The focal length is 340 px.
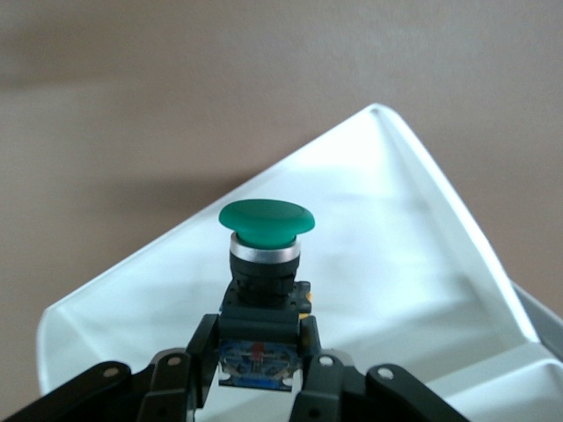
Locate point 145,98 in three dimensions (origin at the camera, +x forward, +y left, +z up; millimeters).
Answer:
(272, 111, 91)

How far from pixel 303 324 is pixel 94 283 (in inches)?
9.75

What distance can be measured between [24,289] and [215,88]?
0.274 meters

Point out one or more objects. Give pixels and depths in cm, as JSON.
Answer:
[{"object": "button", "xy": [265, 229], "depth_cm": 12.9}]

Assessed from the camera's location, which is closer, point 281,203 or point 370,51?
point 281,203

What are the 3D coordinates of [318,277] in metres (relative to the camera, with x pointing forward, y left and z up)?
(0.301, -0.030, -0.057)

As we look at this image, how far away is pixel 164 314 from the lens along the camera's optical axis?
322mm

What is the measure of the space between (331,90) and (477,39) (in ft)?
0.359

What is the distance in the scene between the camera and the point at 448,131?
0.858 ft

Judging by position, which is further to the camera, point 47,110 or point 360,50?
point 47,110

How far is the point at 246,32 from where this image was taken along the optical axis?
0.254m

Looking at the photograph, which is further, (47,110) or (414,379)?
(47,110)

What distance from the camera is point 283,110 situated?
267 mm

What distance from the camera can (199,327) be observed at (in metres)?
0.143

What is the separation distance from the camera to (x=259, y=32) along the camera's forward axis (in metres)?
0.253

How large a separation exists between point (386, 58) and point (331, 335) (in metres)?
0.238

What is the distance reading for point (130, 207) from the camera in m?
0.299

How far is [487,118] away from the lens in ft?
0.842
